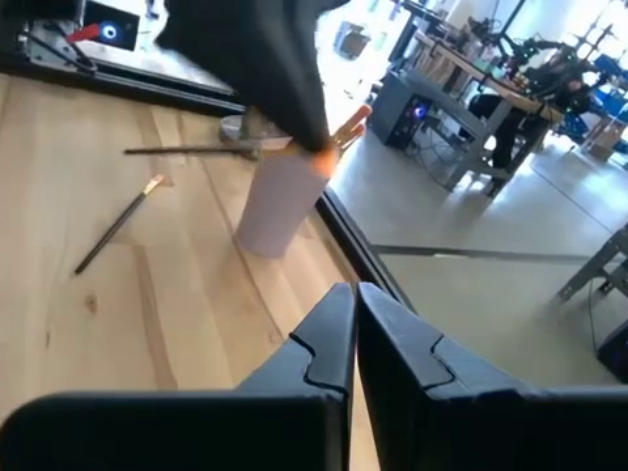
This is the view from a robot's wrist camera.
Could you estimate how far the spot at pixel (338,178) is from the camera? Answer: The distance from the camera to the spot at pixel (338,178) is 2.76 metres.
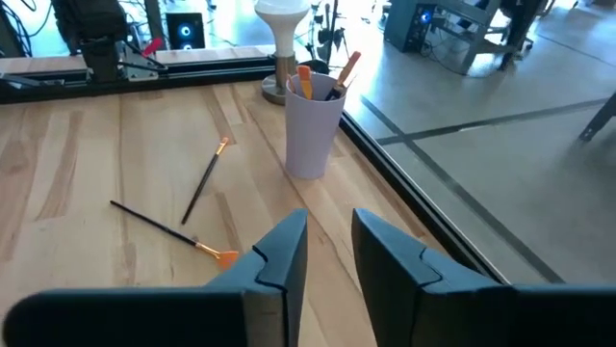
Could you estimate how far the spot at pixel (67,75) is from the camera? Answer: The distance from the camera to the spot at pixel (67,75) is 0.56 metres.
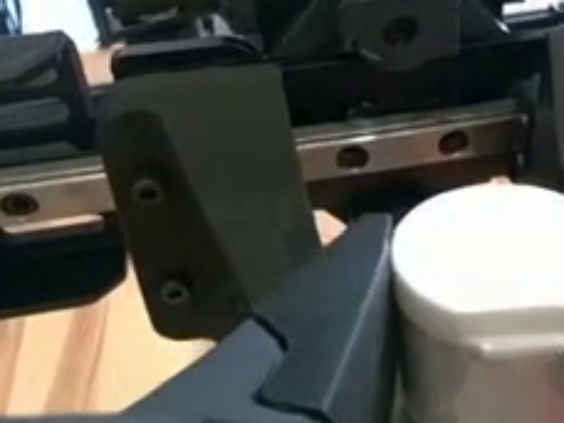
Could you estimate how far the spot at pixel (325,48) is from the camera? Answer: The distance from the camera to the spot at pixel (325,48) is 0.15 metres.
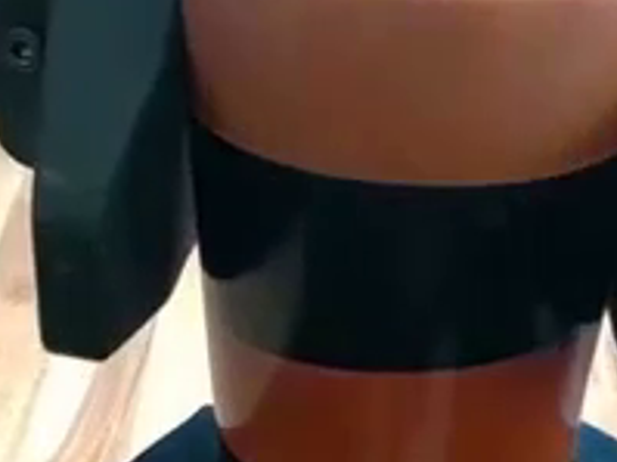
Could you estimate how far the spot at pixel (531,85) is from the camera? Answer: The distance from the camera to the spot at pixel (531,85) is 0.06 metres.
